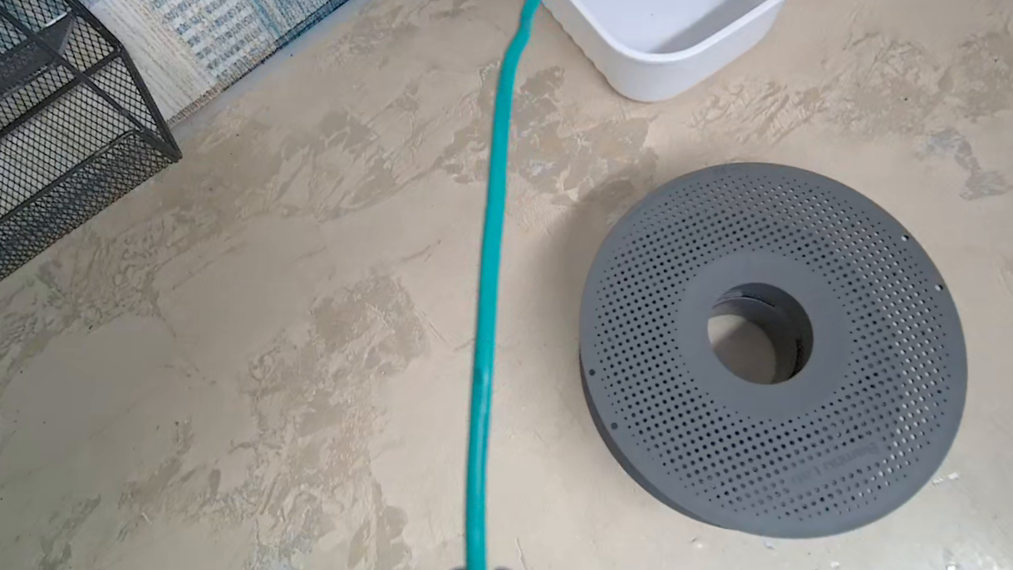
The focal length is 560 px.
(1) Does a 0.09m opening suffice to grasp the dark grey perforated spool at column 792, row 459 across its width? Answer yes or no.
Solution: No.
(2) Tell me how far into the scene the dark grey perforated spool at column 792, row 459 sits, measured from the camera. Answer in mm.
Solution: Approx. 288mm.
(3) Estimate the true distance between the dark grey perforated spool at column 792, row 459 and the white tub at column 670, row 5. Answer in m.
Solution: Approx. 0.354m.
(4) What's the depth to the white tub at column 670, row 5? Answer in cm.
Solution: Approx. 46.9cm.
